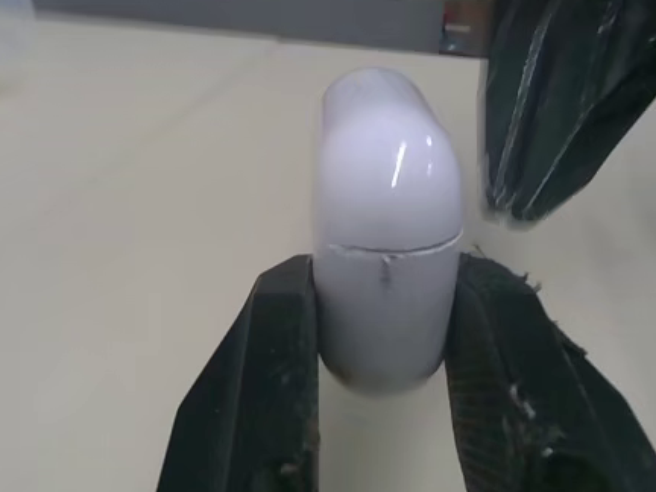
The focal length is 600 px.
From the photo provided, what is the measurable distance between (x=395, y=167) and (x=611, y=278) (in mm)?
235

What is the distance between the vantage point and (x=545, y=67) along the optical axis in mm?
90

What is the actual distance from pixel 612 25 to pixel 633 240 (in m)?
0.234

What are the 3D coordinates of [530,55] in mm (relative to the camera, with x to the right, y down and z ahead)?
(31, -30, 91)

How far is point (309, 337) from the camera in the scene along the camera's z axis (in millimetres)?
71

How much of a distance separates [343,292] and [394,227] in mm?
11

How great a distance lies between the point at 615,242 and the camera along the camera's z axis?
0.294 meters

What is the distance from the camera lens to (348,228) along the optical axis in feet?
0.240

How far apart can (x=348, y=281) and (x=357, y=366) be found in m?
0.013

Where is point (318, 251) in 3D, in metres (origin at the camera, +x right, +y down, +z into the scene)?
(-0.001, 0.001, 0.079)

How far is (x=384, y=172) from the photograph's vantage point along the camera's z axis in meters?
0.071

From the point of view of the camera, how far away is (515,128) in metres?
0.089

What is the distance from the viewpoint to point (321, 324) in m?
0.082

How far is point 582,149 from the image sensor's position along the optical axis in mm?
91

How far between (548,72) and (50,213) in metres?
0.291

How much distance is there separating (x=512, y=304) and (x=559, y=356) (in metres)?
0.010

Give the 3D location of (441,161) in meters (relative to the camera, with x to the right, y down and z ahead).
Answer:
(0.014, -0.011, 0.074)

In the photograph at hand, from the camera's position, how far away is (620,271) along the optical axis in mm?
276
